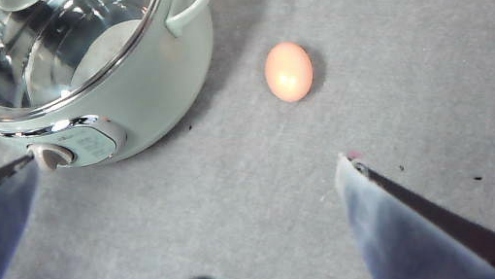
For a 2 cm opening, is the small brown-orange egg at (x=288, y=63) narrow enough? Reply YES or NO. Answer: NO
Compute the depth of the lid in camera coordinates. Answer: 47.0 cm
Distance between the pot at (x=81, y=63) and the small brown-orange egg at (x=288, y=63) please Answer: 24.7 cm
How far does the small brown-orange egg at (x=288, y=63) lie from the point of view of this shot? Answer: 39.3 cm
What's the camera depth reading for the pot? Answer: 51.0 cm
